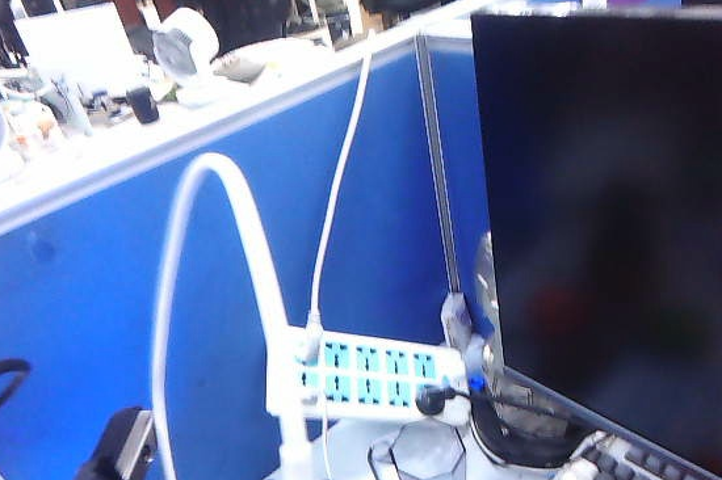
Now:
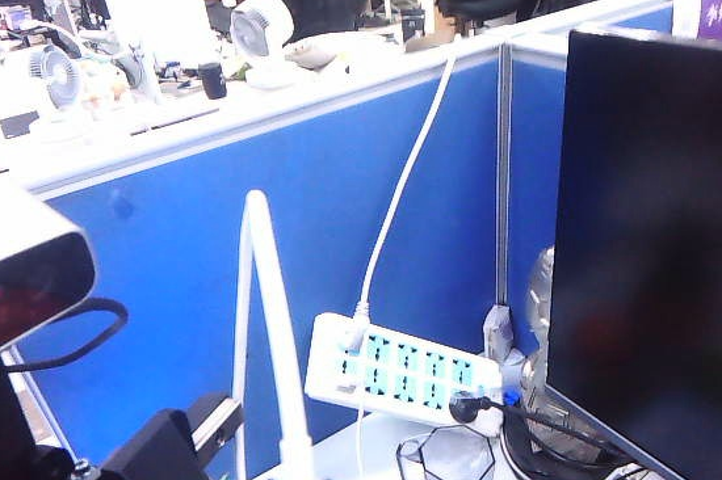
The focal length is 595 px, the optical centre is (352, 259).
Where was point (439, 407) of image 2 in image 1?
[405, 404]
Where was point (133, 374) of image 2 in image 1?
[82, 420]
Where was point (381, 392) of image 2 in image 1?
[345, 399]
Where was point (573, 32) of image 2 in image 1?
[473, 14]
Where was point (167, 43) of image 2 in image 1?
[91, 73]
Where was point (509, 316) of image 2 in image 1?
[465, 302]
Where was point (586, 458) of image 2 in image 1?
[554, 432]
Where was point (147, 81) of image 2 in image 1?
[75, 114]
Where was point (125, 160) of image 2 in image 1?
[39, 199]
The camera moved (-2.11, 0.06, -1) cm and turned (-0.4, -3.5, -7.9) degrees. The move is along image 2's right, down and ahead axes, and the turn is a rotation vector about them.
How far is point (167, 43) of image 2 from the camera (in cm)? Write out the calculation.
In image 1: (91, 73)
Lens distortion: small
Without the rotation = (91, 73) rotated by (0.4, 3.5, 7.9) degrees = (160, 42)
Parallax in x = 160 - 167 = -7 px, too small to triangulate
Estimated depth ≈ 227.8 cm
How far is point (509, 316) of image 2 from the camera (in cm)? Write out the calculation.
In image 1: (465, 302)
Lens distortion: small
Without the rotation = (465, 302) rotated by (0.4, 3.5, 7.9) degrees = (496, 316)
Parallax in x = 496 - 509 = -13 px
Pixels from centre = 496 - 352 = 144 px
Depth = (focal length · move right - pixels from centre · move ahead) / parallax = (595 · (-2.11) - 144 · (-1)) / (-13) = (-1255.45 - (-144)) / (-13) = -1111.45 / (-13) = 85.5 cm
